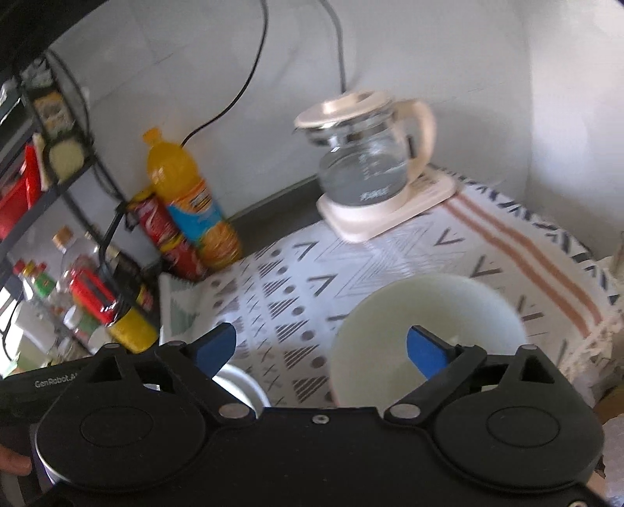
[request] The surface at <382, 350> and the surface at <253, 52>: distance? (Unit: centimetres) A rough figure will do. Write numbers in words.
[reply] Fifty-one centimetres.
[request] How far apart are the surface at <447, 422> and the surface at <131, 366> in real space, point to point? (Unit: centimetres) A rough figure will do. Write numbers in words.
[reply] Eight centimetres.
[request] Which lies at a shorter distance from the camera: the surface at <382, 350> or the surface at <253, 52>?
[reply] The surface at <382, 350>.
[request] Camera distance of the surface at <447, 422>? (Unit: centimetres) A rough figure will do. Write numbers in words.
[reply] Five centimetres.
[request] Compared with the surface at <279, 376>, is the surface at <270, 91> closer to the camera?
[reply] No.
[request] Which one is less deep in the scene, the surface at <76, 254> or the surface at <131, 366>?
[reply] The surface at <131, 366>.
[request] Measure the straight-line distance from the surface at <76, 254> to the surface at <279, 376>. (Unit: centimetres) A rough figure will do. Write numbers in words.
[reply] Thirty-five centimetres.
